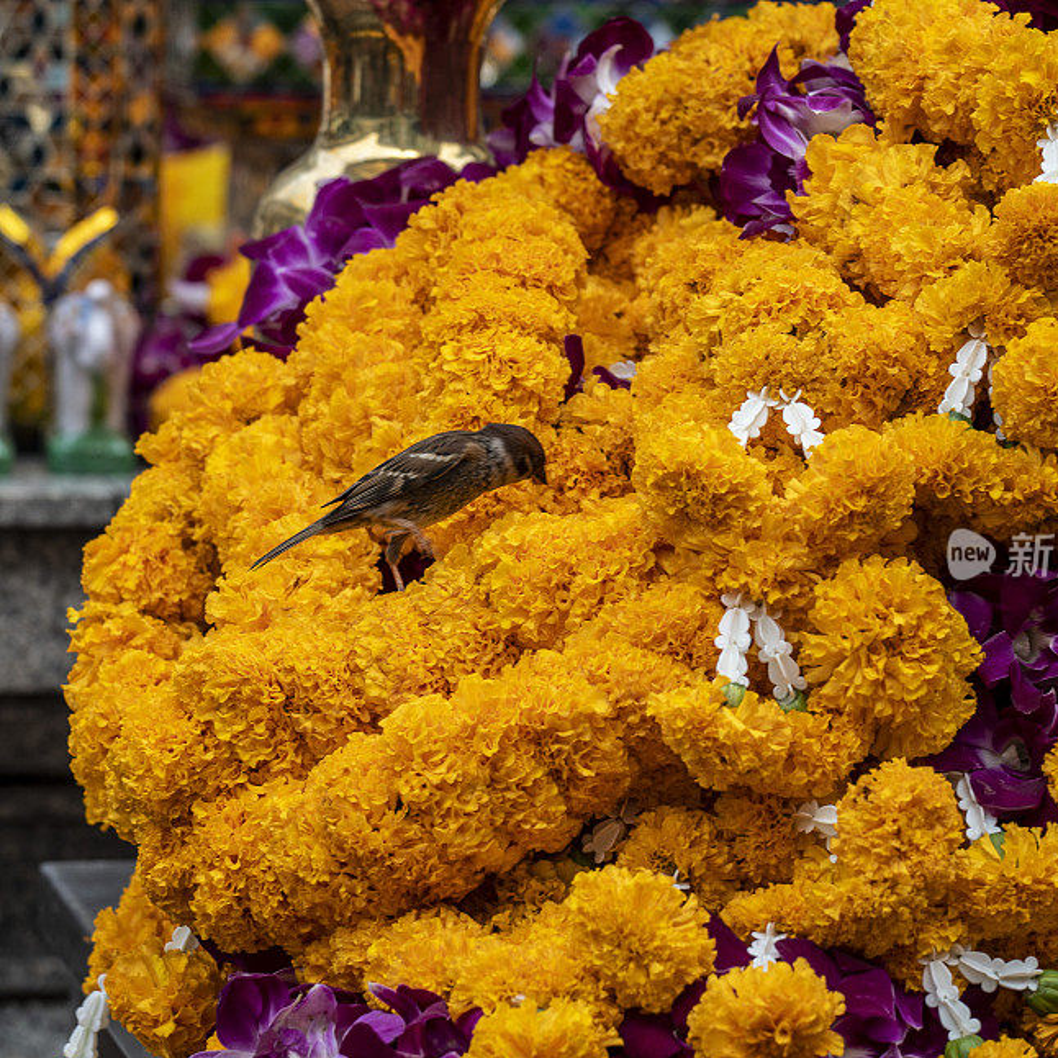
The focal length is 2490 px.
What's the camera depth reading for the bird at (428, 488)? 38.1 inches
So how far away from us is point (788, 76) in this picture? 43.4 inches
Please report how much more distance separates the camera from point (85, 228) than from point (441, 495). 39.3 inches
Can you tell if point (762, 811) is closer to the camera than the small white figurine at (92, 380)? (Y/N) Y
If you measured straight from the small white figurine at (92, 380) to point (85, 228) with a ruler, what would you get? 5.0 inches
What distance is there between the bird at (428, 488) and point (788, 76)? 10.8 inches
